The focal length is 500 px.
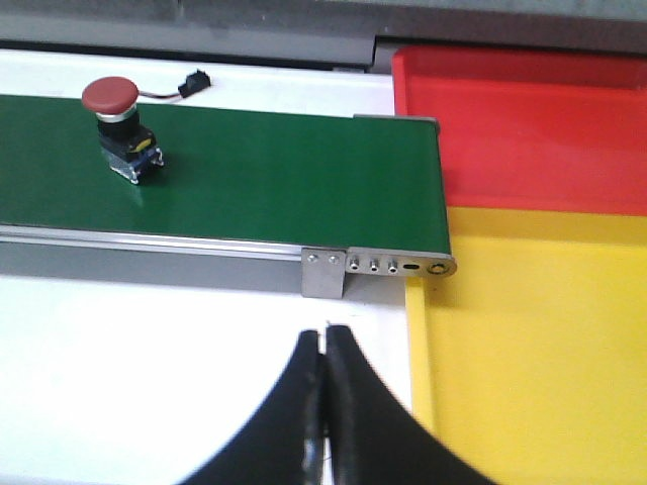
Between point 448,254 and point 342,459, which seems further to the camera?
point 448,254

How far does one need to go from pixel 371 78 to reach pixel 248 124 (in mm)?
225

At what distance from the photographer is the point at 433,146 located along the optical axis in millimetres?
430

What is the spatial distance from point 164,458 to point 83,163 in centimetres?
23.6

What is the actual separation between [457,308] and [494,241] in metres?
0.082

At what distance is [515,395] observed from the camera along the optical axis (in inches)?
14.31

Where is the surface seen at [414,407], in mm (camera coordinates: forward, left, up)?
(337, -64, -119)

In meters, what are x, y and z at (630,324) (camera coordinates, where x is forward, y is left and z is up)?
(0.403, -0.249, -0.075)

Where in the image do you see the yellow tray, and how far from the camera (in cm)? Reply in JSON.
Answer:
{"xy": [536, 344], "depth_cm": 38.9}

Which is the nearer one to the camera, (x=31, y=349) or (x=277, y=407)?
(x=277, y=407)

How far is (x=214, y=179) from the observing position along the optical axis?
1.314 feet

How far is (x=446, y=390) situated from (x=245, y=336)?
157 millimetres

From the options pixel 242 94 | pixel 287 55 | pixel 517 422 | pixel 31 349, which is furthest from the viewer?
pixel 287 55

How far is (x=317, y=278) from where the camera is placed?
389 millimetres

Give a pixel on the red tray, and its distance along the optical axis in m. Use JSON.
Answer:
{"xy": [526, 131], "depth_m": 0.552}

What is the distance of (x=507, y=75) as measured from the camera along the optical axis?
0.602 m

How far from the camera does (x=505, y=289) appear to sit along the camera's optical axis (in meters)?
0.420

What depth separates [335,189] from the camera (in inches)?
15.60

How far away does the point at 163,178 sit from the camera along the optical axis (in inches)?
15.74
